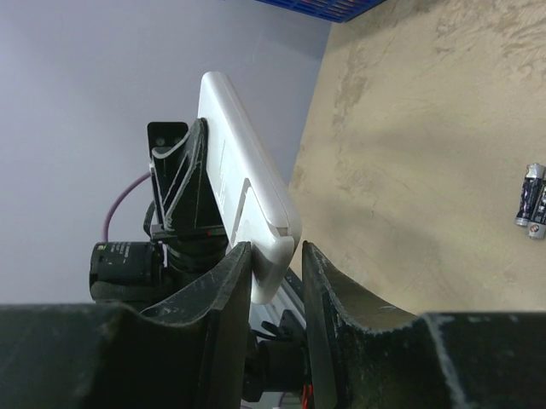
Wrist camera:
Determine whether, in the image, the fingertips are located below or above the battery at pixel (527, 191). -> below
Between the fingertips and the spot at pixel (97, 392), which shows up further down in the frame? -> the spot at pixel (97, 392)
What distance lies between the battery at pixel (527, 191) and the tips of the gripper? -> 18.5cm
